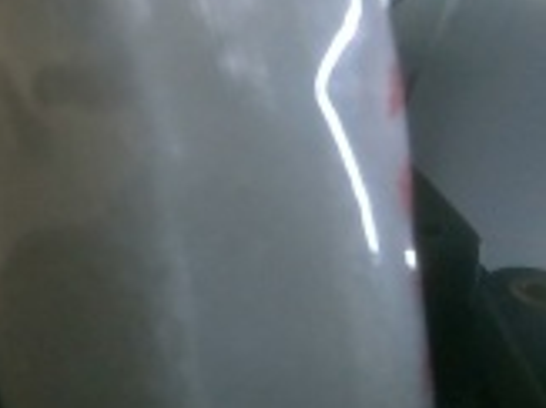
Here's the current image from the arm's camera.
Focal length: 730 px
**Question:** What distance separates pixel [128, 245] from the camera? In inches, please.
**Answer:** I'd estimate 2.2 inches.

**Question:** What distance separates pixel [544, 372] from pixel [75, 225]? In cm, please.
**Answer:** 4.3 centimeters or so.

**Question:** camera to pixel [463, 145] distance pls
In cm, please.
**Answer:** It's about 310.3 centimeters away.

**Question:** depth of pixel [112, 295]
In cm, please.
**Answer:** Pixel [112, 295] sits about 5.8 centimeters away.

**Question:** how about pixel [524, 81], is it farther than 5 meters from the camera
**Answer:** No.

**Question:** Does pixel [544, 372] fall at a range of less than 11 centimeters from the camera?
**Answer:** Yes.

